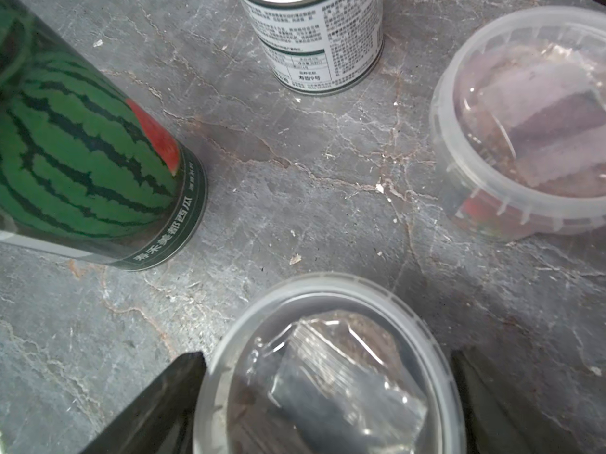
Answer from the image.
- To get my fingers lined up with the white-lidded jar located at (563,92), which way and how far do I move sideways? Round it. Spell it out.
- Eight centimetres to the right
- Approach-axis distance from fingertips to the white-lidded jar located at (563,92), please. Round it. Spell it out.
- Five centimetres
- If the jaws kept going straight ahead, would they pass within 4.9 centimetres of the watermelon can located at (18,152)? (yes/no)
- No
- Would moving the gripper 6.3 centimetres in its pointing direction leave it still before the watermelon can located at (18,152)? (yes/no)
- No
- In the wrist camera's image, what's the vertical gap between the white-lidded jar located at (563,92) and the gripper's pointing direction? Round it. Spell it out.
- Seven centimetres up
